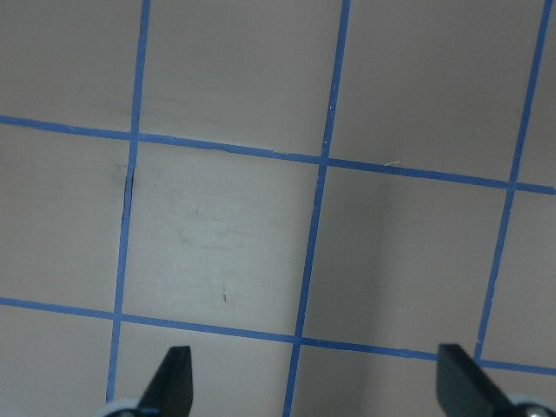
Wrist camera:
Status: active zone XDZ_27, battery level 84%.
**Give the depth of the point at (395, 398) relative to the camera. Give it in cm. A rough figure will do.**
54 cm

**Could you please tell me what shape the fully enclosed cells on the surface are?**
They are roughly rectangular.

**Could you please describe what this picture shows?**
The picture shows a flat grey-brown surface marked with a grid of blue lines, with dark gripper fingers visible at the bottom corners.

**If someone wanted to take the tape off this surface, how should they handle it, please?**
Peel it slowly from one end.

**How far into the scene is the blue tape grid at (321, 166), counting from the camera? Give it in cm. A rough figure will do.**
51 cm

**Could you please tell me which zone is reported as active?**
The active zone is XDZ_27.

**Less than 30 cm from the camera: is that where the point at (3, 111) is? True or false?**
false

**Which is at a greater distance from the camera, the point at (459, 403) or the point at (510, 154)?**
the point at (510, 154)

